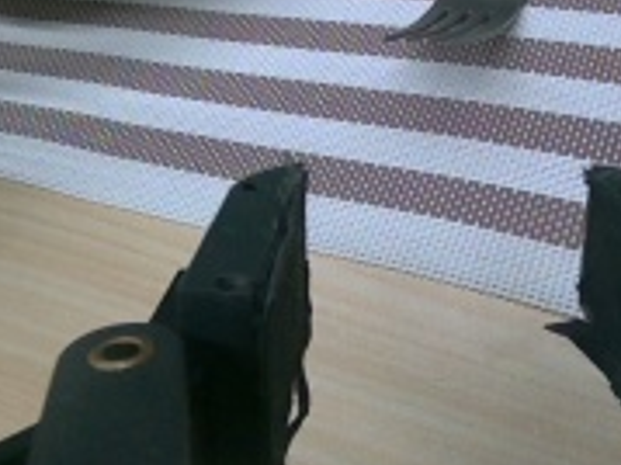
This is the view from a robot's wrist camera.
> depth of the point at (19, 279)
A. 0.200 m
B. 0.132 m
A
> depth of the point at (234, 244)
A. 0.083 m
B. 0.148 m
A
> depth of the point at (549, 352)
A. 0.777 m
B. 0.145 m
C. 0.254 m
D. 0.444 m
B
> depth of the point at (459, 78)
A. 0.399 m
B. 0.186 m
B
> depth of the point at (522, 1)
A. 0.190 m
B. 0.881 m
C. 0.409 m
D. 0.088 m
A
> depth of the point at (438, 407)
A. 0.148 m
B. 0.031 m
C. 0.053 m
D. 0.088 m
A
